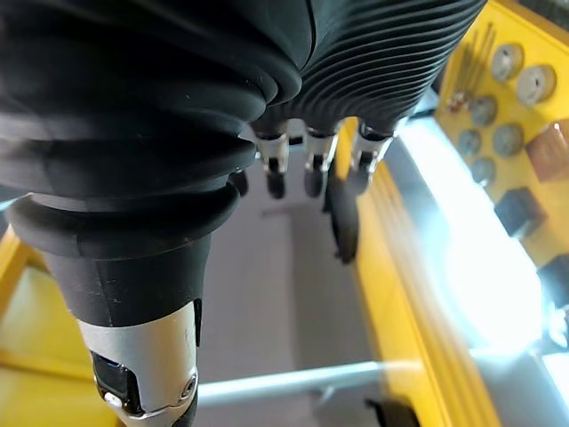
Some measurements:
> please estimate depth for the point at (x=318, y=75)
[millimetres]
~89 millimetres.
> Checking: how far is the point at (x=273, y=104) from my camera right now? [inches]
~3.2 inches.
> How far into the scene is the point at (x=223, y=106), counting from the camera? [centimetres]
~6.2 centimetres.
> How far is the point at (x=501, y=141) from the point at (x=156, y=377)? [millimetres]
~836 millimetres.
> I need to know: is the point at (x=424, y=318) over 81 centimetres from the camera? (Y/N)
N.
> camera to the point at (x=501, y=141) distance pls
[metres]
~0.641 metres.
